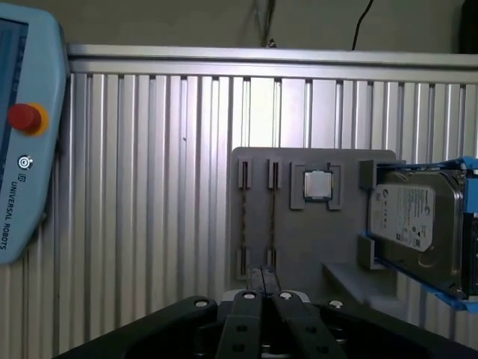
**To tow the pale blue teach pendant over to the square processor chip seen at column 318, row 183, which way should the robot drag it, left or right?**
Right

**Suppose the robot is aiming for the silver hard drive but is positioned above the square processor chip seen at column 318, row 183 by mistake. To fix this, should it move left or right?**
Right

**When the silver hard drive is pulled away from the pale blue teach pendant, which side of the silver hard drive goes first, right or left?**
Right

